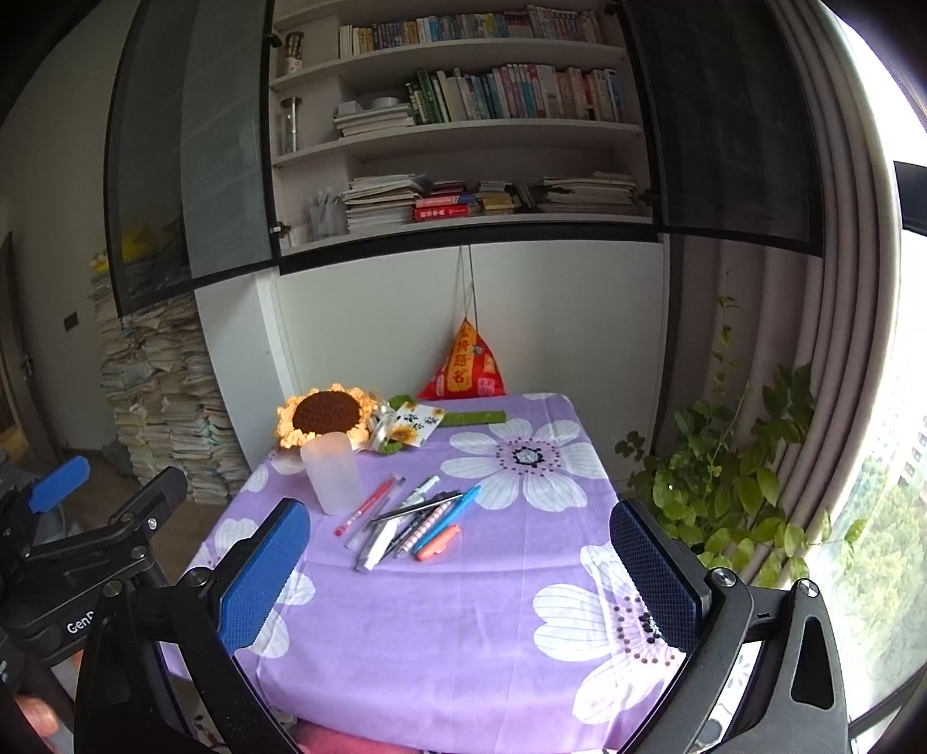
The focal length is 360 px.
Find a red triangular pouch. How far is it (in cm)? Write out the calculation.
Location: (464, 364)
Endpoints: (446, 359), (505, 394)
Size in the image = sqrt((505 - 446)^2 + (394 - 359)^2) = 69 px
True size ≈ 16.0 cm
Distance from the camera = focal length * true size / size in the image = 360 * 16.0 / 69 = 83.5 cm
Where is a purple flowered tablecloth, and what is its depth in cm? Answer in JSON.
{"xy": [464, 625], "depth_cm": 29.7}
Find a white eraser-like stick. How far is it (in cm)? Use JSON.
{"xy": [376, 545], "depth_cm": 38.2}
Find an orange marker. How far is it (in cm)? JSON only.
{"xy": [437, 542], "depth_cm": 39.3}
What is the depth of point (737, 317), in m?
0.62
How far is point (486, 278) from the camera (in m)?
0.84
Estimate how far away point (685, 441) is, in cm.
59.7
